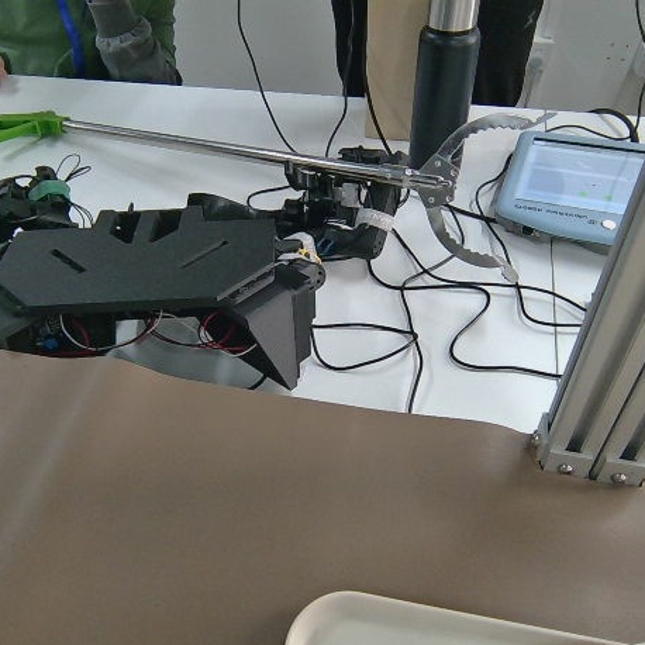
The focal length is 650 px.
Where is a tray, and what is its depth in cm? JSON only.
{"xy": [349, 633], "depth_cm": 36.0}
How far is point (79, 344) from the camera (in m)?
0.607
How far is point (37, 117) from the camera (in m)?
0.979
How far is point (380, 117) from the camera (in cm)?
90.8
